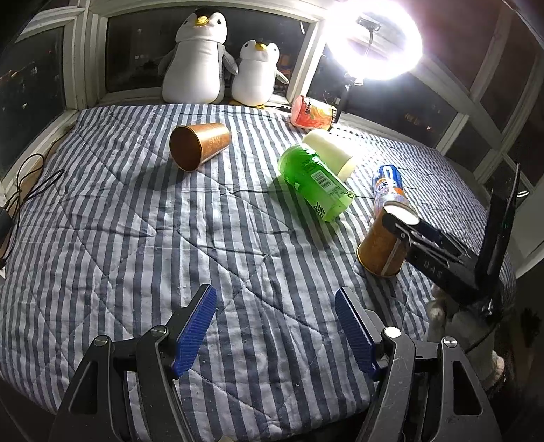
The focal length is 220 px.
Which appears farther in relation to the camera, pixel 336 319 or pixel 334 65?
pixel 334 65

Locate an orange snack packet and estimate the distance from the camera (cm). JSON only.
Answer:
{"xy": [312, 113], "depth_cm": 47.3}

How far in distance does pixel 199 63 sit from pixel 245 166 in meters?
0.336

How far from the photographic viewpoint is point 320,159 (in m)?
0.318

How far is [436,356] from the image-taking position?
0.053m

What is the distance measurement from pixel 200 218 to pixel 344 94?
0.592 meters

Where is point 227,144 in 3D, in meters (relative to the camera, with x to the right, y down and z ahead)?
(-0.077, -0.133, 0.350)

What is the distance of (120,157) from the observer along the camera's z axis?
0.998 feet

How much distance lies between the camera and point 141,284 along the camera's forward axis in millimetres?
191

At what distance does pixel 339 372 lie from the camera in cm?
17.8

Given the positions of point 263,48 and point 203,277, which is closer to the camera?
point 203,277

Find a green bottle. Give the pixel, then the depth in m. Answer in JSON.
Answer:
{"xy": [315, 183], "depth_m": 0.296}

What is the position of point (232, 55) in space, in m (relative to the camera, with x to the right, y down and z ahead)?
(-0.119, -0.491, 0.488)

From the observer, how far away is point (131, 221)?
23.4 cm

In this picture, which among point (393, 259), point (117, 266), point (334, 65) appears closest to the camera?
point (117, 266)

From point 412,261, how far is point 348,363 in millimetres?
129

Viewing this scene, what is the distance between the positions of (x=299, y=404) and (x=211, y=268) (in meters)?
0.174

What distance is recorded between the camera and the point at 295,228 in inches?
11.57

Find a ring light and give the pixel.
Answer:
(376, 37)

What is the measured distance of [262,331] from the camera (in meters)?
0.195

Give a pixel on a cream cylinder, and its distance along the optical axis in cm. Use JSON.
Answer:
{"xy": [333, 153], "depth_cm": 35.1}

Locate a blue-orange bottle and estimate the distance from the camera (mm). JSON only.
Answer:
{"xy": [389, 186], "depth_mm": 346}
